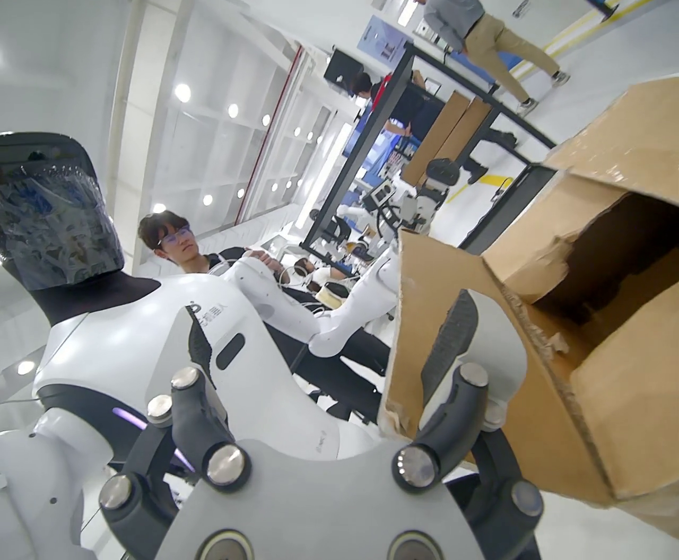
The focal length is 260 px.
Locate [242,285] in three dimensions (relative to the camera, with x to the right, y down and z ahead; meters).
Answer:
(-0.218, -0.001, 0.599)

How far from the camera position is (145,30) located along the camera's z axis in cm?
265.1

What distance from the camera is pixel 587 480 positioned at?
12.6 cm

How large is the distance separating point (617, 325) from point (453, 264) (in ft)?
0.726

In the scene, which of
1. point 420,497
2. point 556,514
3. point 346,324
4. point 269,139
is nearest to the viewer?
point 420,497

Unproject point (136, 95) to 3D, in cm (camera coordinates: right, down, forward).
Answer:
(-255.0, -246.4, 300.5)

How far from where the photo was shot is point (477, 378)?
0.073m

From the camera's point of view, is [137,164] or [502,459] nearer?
[502,459]

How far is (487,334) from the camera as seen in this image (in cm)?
7.9

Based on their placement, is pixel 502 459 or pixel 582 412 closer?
pixel 502 459

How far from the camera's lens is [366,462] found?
2.55 inches

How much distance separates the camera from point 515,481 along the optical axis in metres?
0.069

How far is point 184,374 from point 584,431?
0.218 metres

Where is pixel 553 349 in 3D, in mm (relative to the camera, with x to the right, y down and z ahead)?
(178, 51, 204)

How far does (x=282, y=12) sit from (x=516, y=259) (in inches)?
190.11

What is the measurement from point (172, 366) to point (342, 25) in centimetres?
460.9

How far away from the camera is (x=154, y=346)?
318 mm

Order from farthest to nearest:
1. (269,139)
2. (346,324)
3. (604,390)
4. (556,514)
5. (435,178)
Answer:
(269,139), (346,324), (435,178), (556,514), (604,390)

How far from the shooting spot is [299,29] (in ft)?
10.651

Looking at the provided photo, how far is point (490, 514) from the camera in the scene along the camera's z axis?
0.065m

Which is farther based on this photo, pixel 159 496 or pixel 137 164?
pixel 137 164

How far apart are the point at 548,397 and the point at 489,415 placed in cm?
13.3

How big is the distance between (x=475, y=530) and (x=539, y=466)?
10.0 cm
